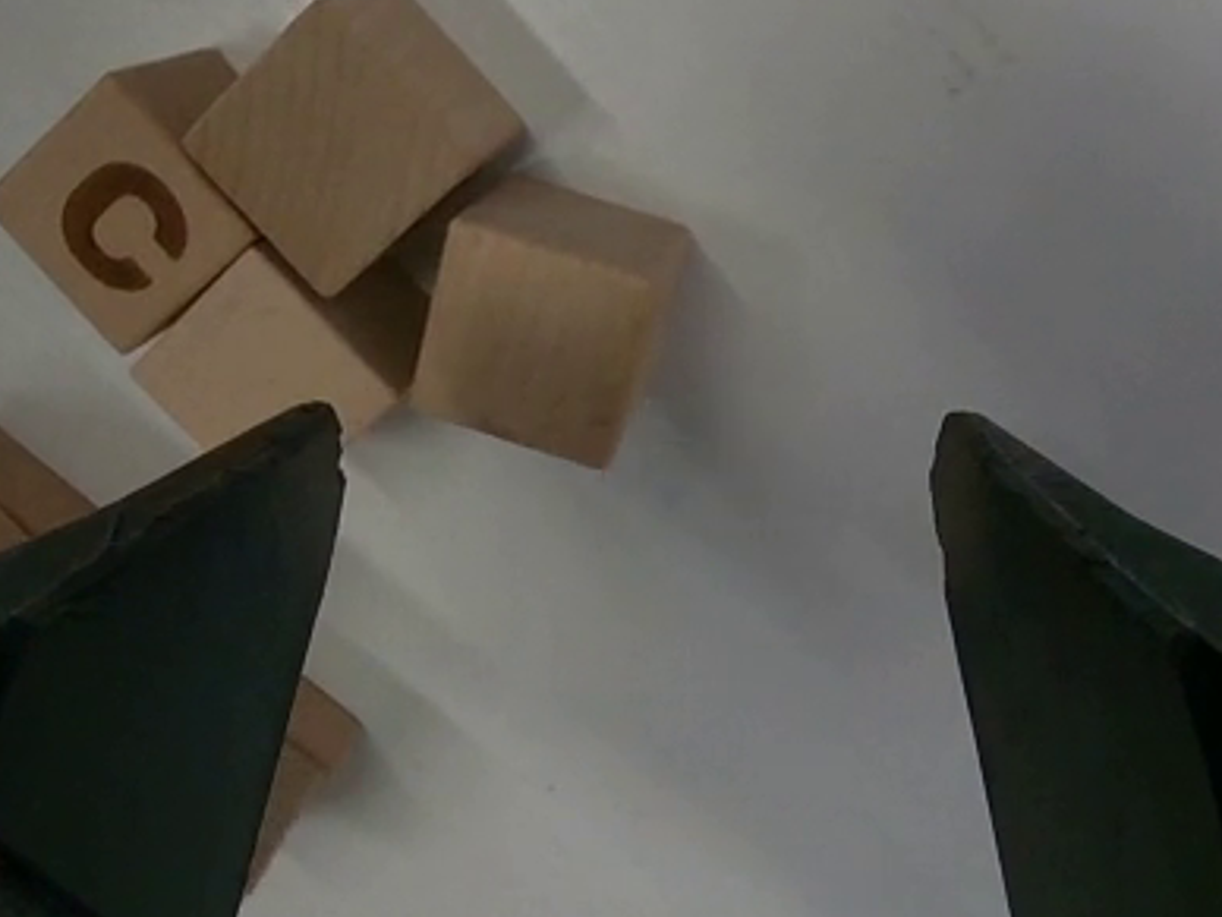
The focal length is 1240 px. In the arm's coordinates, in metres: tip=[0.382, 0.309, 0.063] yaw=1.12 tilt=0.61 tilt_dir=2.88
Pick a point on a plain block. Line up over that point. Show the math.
Plain block: pixel (552, 316)
Where the gripper would land: (667, 365)
Error right in the picture: about -0.015 m
Error up in the picture: about 0.008 m
Picture right, in the arm's axes = (cos(yaw), sin(yaw)) = (cos(1.12), sin(1.12)) = (0.436, 0.900)
Picture up, in the arm's axes = (-sin(yaw), cos(yaw)) = (-0.900, 0.436)
Move = error right * picture right + error up * picture up = -0.015 * (0.436, 0.900) + 0.008 * (-0.900, 0.436) = (-0.014, -0.010) m
New position = tip + move = (0.382, 0.309) + (-0.014, -0.010) = (0.368, 0.299) m
Length of the move = sqrt((-0.014)^2 + (-0.010)^2) = 0.017 m
Lined up before the move (within 0.02 m)? 0.017 < 0.02, so yes
